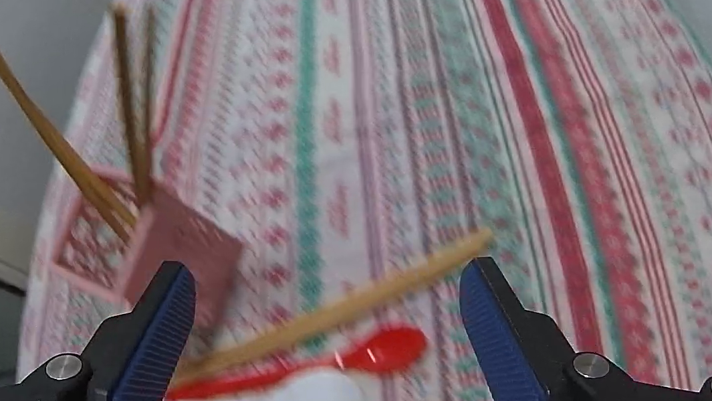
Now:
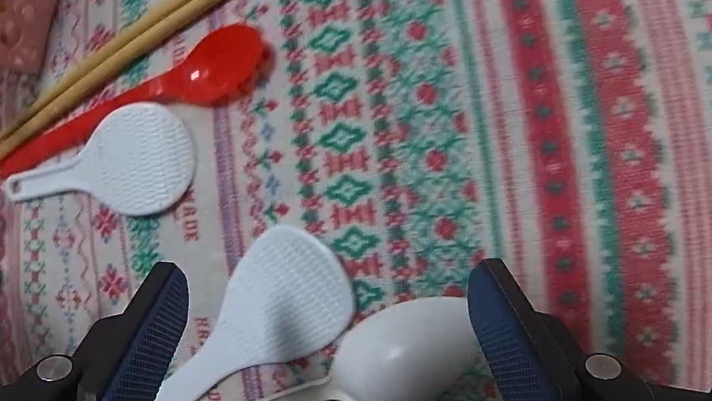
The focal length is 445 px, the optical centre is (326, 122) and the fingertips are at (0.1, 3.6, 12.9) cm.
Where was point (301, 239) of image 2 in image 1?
out of view
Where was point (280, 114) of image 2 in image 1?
[431, 380]
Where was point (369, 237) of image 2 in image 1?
out of view
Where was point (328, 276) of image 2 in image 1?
out of view
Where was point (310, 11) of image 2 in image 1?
[451, 315]
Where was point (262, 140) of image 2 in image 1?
[418, 397]
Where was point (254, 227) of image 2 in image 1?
out of view
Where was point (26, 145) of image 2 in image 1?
[202, 384]
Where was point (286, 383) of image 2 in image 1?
out of view
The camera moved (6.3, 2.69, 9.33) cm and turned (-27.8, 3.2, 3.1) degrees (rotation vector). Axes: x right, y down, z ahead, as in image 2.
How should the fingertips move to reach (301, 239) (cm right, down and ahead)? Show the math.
Match in image 1: out of view, so can't triangulate
Depth by eye ~ 14.1 cm
Right of the camera = (x - centre x) * depth / focal length = (301 - 326) * 14.1 / 445 = -0.8 cm
Down from the camera = (y - centre y) * depth / focal length = (239 - 122) * 14.1 / 445 = 3.7 cm
Offset = (right, down, depth) - fingertips = (-0.8, 3.7, 14.1) - (0.1, 3.6, 12.9) = (-0.9, 0.1, 1.2) cm
Would closing now pinch that exact spot? maybe
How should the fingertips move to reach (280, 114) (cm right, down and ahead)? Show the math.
Match in image 1: (431, 380)
Lens distortion: too large to triangulate
Depth by eye ~ 14.9 cm
Right of the camera = (x - centre x) * depth / focal length = (280 - 326) * 14.9 / 445 = -1.5 cm
Down from the camera = (y - centre y) * depth / focal length = (114 - 122) * 14.9 / 445 = -0.3 cm
Offset = (right, down, depth) - fingertips = (-1.5, -0.3, 14.9) - (0.1, 3.6, 12.9) = (-1.6, -3.9, 2.0) cm
Would closing now pinch that exact spot? no
